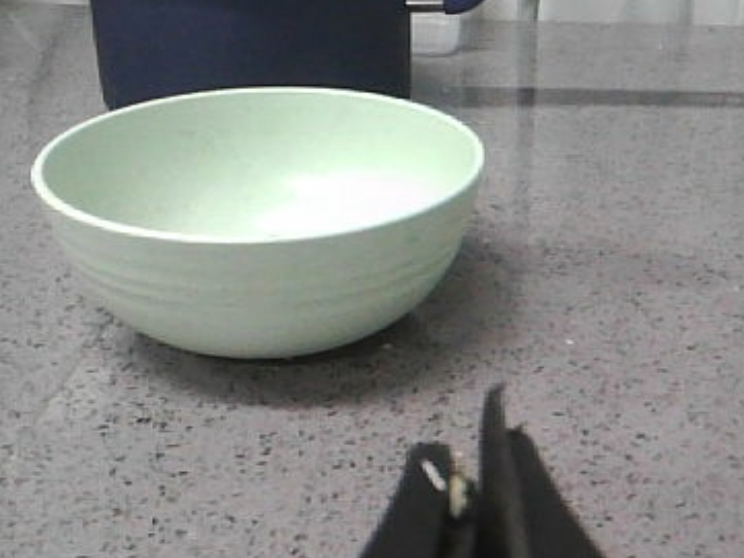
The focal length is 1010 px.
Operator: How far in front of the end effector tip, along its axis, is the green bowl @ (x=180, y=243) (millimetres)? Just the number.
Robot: 139
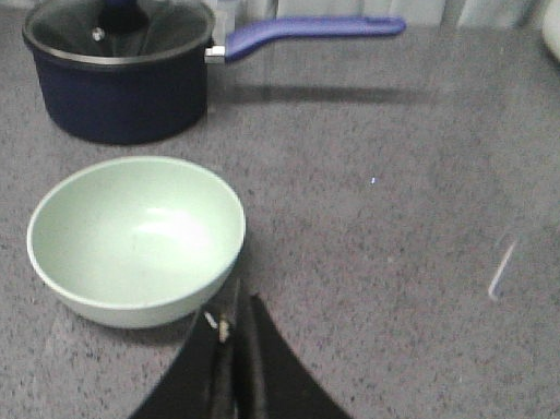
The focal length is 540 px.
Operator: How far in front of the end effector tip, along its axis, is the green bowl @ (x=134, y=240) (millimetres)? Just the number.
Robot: 262
